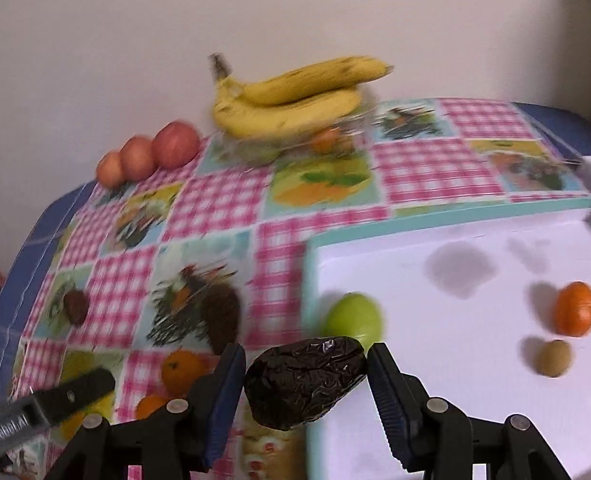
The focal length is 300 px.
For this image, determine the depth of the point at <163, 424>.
6.0 centimetres.
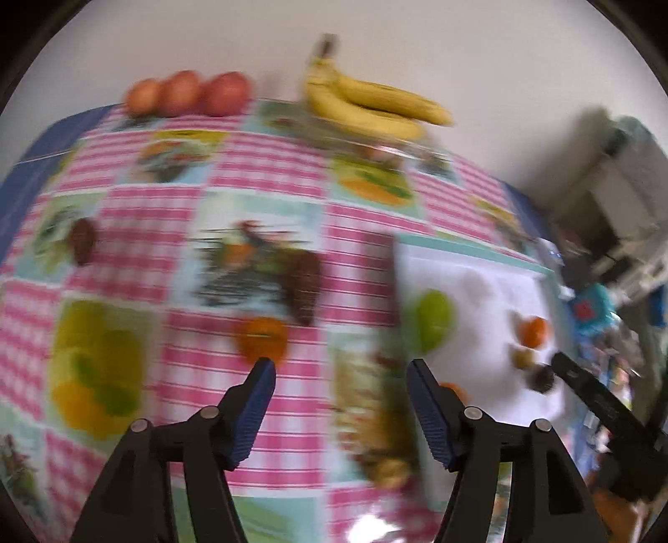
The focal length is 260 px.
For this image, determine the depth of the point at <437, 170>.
36.3 centimetres.
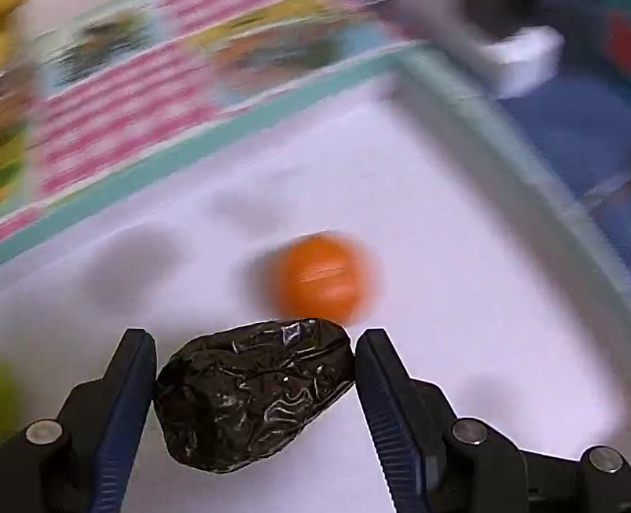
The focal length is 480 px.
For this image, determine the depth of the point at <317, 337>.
12.9 centimetres.
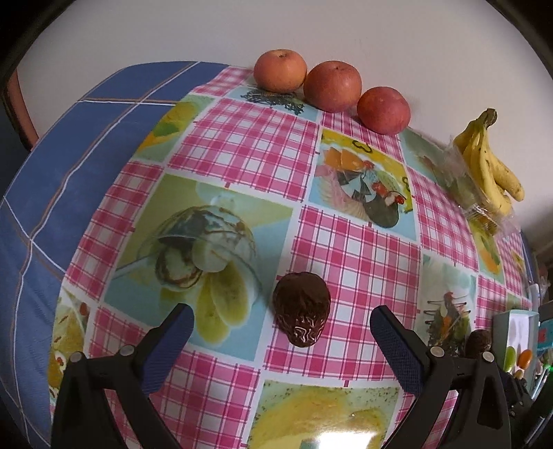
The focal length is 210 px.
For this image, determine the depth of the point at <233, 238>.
14.6 centimetres.
